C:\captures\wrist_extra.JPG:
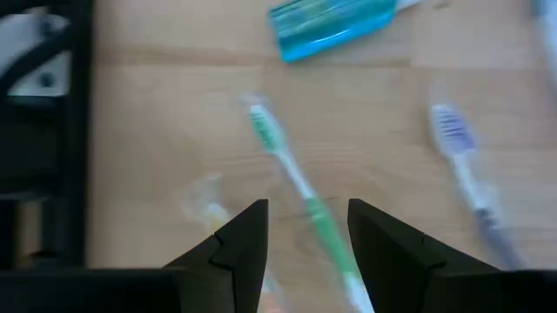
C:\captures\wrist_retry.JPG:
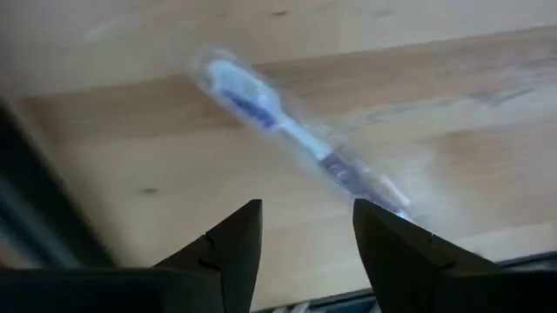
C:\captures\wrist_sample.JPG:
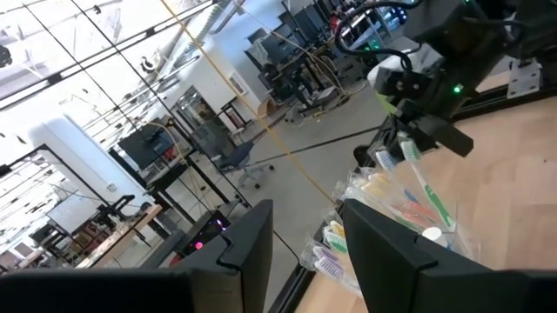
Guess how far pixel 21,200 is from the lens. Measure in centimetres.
262.2
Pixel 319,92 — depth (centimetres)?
501.9
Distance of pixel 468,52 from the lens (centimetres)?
31.8
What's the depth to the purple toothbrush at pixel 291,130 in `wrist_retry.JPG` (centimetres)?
13.0
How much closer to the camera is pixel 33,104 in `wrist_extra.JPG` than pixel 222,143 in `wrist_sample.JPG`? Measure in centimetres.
364.4
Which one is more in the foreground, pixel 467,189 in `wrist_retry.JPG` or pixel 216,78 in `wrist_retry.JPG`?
pixel 216,78 in `wrist_retry.JPG`
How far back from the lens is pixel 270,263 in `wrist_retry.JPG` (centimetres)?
18.5
